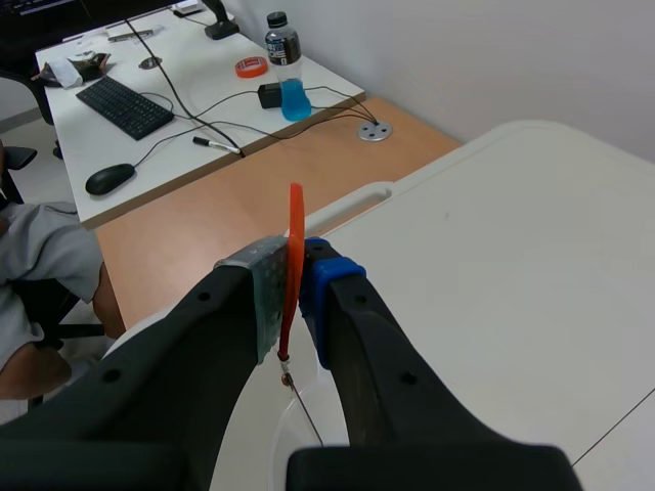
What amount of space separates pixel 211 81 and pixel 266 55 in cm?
18.9

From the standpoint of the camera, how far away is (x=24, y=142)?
8.133 feet

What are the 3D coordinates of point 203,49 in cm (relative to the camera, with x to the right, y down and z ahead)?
(-42.5, -63.3, 129.9)

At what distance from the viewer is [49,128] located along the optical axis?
255.4 cm

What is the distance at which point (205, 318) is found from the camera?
3.18 inches

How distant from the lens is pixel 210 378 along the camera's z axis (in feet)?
0.274

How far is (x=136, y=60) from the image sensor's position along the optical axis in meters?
1.311

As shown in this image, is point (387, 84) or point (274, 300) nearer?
point (274, 300)

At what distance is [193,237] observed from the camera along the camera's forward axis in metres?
0.735

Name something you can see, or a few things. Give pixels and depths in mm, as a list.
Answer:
- bottle (286, 62): 840 mm

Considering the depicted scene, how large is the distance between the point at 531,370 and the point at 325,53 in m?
1.014

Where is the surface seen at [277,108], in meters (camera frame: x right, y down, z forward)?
(-0.135, -0.328, 0.979)

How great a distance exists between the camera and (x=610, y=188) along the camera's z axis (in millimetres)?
389

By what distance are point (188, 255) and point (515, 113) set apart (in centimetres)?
61.6

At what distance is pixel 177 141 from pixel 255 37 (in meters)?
0.683

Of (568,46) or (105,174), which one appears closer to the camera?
(568,46)

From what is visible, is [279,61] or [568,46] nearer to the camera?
[568,46]

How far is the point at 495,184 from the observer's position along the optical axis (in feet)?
1.355
